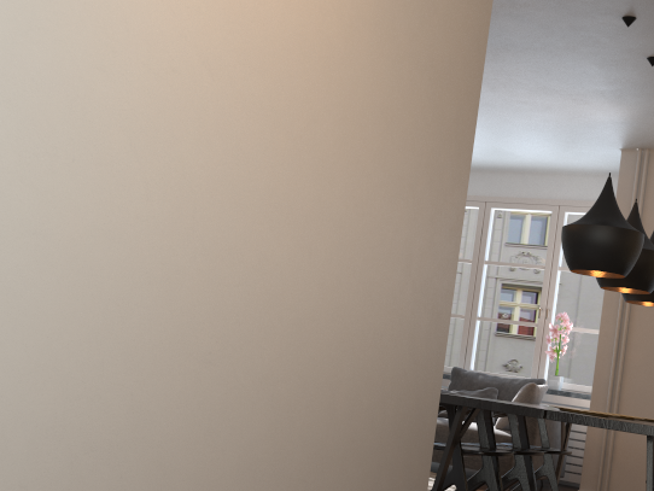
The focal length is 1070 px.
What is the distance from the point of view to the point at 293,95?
274cm

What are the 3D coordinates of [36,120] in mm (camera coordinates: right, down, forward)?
(-527, -229, 1907)

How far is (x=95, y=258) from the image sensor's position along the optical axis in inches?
82.0

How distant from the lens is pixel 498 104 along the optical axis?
795cm

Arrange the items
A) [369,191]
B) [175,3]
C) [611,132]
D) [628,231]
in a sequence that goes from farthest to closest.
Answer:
[611,132], [628,231], [369,191], [175,3]

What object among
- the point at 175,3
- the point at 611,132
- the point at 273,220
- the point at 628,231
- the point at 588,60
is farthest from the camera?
the point at 611,132

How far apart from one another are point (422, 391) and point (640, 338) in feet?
17.4

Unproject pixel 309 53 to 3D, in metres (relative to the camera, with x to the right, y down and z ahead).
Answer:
(-0.05, -0.50, 2.80)

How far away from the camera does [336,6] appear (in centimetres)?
291

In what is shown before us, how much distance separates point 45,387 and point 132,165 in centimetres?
49

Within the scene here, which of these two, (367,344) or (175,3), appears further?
(367,344)

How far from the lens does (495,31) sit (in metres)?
6.36

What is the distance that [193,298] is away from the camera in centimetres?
240

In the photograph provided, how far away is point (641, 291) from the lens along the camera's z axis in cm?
644

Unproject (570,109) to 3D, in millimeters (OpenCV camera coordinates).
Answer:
(1721, -968, 7841)

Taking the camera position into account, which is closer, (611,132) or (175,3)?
(175,3)

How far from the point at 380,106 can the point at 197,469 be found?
50.4 inches

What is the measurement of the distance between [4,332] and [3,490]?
29cm

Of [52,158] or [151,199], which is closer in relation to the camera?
[52,158]

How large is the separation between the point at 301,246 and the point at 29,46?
3.68ft

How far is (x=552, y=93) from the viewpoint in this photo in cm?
750

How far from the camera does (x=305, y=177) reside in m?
2.83

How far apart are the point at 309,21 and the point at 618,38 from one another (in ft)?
12.7
